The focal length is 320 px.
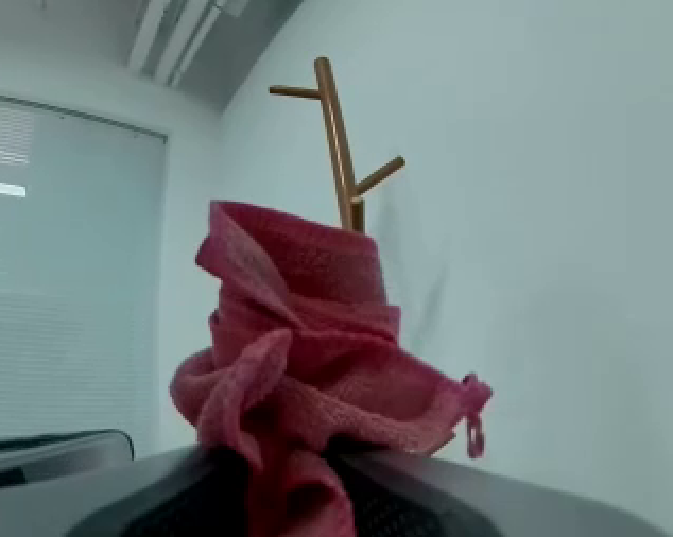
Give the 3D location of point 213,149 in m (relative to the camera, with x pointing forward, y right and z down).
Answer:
(1.526, -0.622, -0.624)

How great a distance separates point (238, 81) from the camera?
1513mm

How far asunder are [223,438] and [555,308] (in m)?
0.517

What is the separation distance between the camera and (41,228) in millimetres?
944

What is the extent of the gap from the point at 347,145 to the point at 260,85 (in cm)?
109.8

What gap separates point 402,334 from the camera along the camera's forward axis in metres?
0.638

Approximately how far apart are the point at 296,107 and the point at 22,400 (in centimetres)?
145.8

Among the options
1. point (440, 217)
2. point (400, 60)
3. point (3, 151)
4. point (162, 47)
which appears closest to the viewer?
point (440, 217)

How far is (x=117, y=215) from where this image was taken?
1.164 meters

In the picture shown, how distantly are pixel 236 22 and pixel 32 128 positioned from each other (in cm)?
117.6

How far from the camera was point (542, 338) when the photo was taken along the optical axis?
17.89 inches

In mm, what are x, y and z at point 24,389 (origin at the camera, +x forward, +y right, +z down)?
(782, -1105, 434)

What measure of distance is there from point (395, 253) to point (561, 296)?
327 millimetres

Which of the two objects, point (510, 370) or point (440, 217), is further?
point (440, 217)

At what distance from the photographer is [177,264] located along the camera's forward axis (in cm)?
125.1

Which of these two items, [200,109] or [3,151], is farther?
[200,109]

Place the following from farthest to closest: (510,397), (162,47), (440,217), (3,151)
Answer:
1. (162,47)
2. (3,151)
3. (440,217)
4. (510,397)

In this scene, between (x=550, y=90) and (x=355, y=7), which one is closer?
(x=550, y=90)

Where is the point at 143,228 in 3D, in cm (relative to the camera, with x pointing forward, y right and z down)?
(122.4, -82.6, -18.3)

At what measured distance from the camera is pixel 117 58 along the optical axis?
126.4 centimetres

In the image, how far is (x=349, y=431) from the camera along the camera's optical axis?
0.306ft

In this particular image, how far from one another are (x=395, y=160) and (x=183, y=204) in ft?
3.873

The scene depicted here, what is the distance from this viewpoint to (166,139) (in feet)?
4.514
